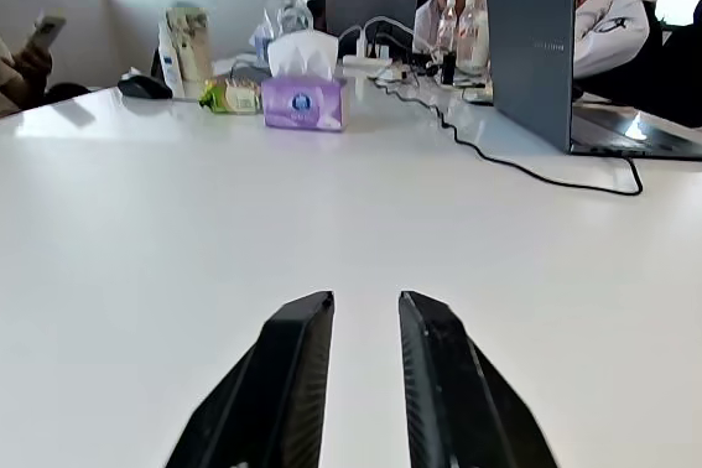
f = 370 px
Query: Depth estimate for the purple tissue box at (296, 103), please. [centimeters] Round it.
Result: 53 cm.
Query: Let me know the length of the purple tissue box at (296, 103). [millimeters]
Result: 120 mm.
